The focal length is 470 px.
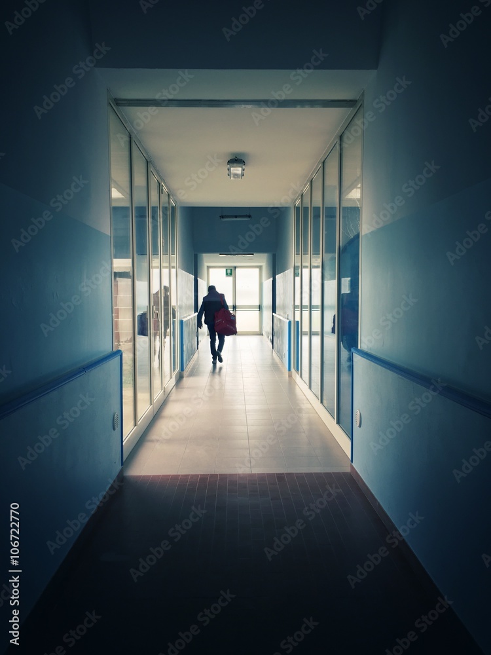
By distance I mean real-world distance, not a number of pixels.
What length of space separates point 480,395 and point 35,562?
1.95 meters

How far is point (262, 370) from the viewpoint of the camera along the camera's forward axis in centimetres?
891

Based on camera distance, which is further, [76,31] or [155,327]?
[155,327]

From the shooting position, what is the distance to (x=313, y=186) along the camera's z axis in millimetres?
6207

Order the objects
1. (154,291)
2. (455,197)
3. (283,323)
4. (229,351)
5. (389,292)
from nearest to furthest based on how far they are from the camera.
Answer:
(455,197) → (389,292) → (154,291) → (283,323) → (229,351)

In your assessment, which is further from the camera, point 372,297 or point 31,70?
point 372,297

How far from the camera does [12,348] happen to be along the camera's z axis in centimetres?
188

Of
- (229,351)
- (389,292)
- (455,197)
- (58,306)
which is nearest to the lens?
(455,197)

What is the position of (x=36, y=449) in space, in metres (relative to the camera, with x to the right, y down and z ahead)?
(-0.91, 0.53, 2.04)

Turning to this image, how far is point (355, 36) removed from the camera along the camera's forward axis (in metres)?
3.17

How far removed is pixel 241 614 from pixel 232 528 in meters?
0.76

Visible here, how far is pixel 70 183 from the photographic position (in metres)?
2.62

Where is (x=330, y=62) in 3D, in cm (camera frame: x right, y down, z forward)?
(58, -181, 321)

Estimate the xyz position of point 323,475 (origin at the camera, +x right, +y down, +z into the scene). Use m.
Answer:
(0.61, 1.16, 3.67)

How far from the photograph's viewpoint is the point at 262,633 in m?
1.96

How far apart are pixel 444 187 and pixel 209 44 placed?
6.39 ft

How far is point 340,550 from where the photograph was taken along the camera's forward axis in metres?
2.58

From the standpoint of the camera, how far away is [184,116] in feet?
13.5

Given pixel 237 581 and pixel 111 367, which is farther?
pixel 111 367

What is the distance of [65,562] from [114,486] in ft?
3.52

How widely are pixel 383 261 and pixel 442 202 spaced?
923mm

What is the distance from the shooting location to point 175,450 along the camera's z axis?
424cm

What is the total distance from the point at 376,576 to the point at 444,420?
2.95ft
